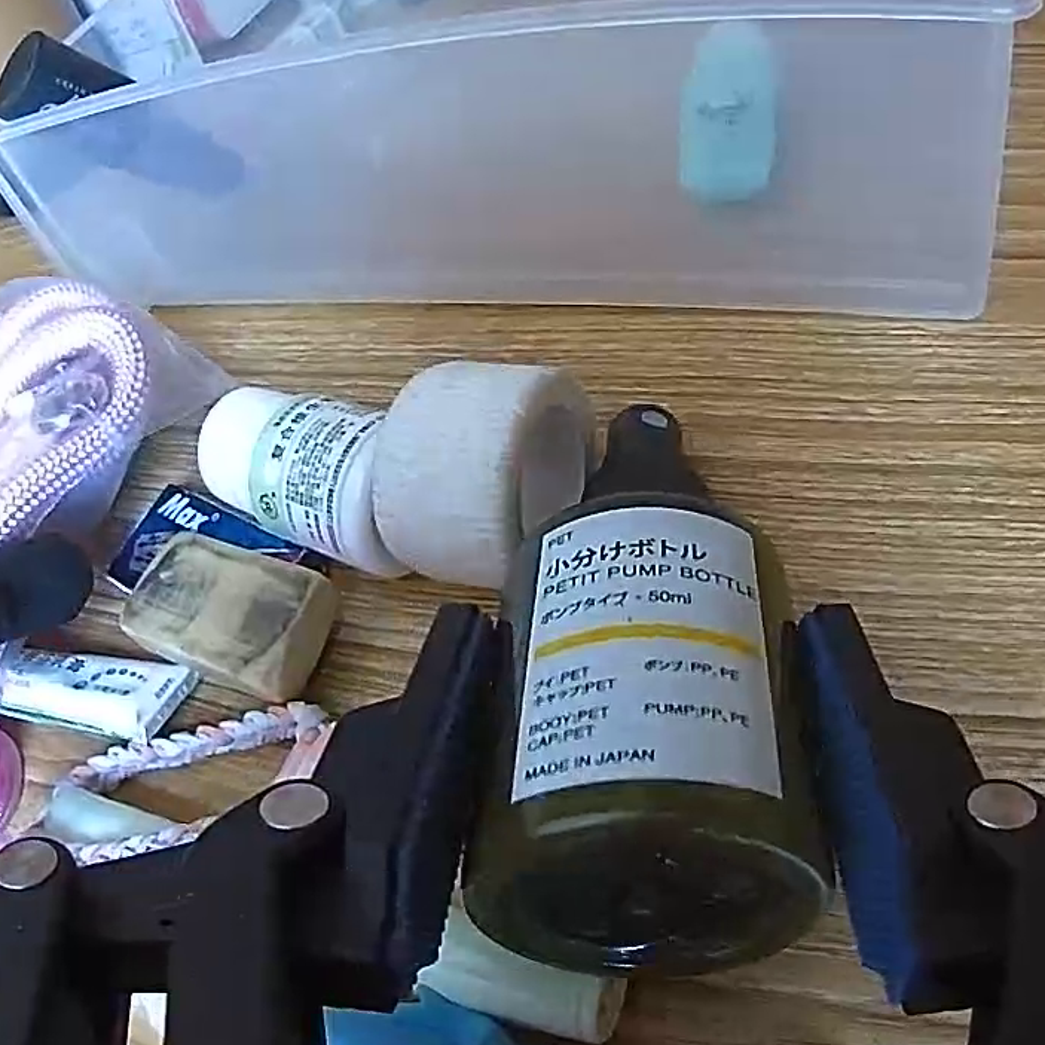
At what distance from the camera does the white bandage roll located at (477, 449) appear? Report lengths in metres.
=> Approximately 0.138 m.
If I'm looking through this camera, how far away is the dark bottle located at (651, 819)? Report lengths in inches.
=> Approximately 3.2 in.
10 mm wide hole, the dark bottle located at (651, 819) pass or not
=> No.
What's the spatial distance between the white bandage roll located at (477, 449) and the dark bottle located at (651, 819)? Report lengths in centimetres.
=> Approximately 7.1 cm.
